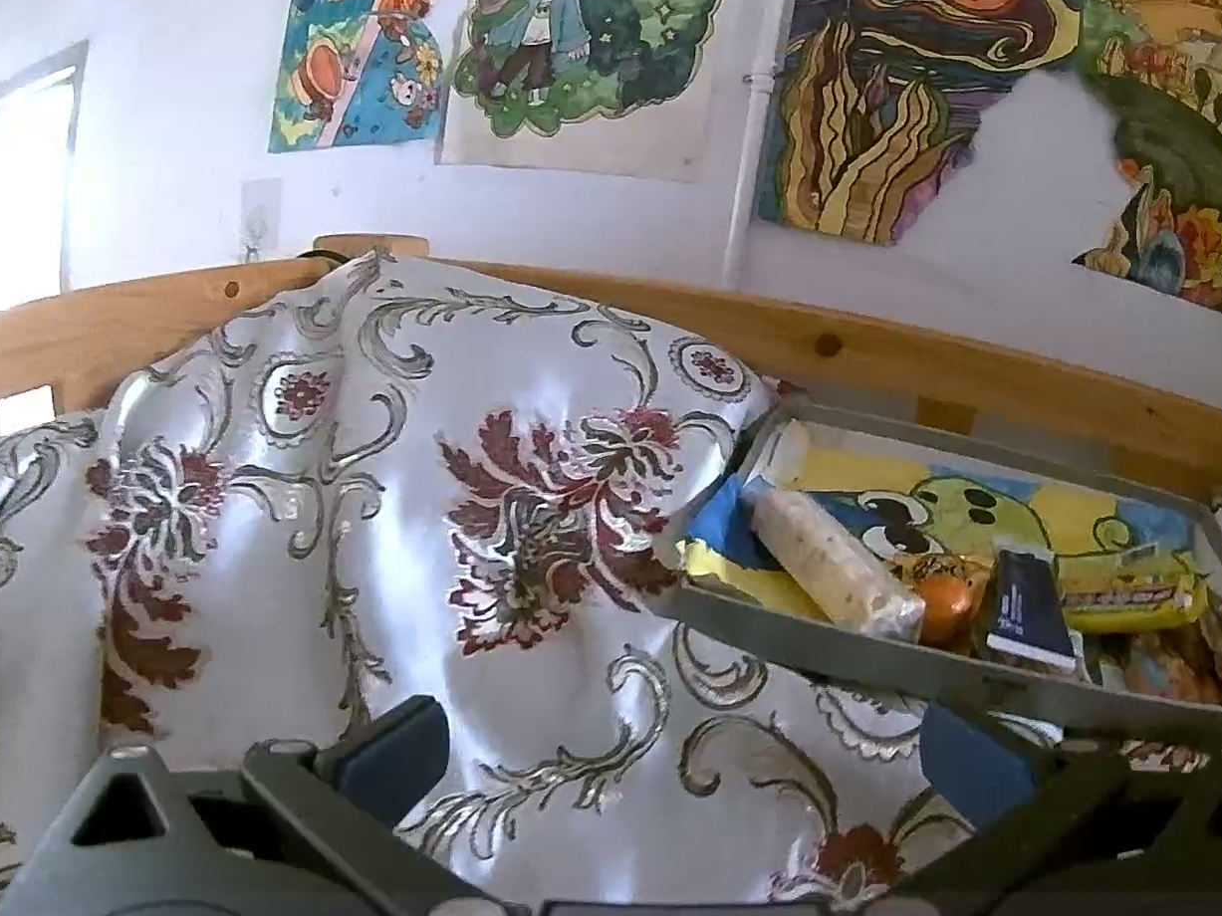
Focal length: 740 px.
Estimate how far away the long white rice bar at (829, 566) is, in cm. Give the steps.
Physical span ~ 4.0 cm
Endpoints: (806, 592), (857, 538)
Span in the image = sqrt((857 - 806)**2 + (592 - 538)**2) = 74 px
Distance = focal length * physical span / span in the image = 740 * 4.0 / 74 = 40.0 cm
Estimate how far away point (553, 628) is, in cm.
35.5
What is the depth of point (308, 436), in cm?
37.4
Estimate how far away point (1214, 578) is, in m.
0.429
